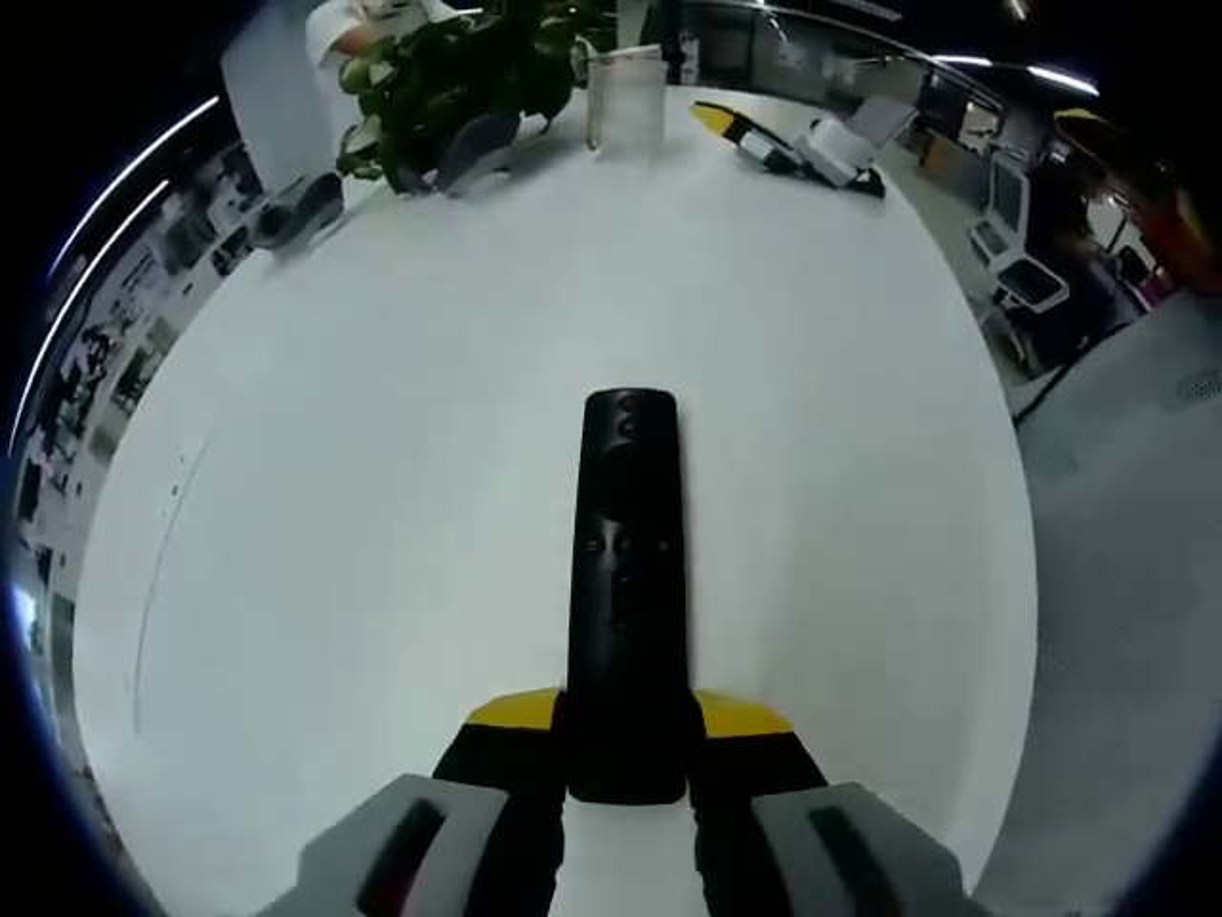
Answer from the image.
A grasp on the black remote control at (631, 715) requires a jaw opening of about 3.4 cm.
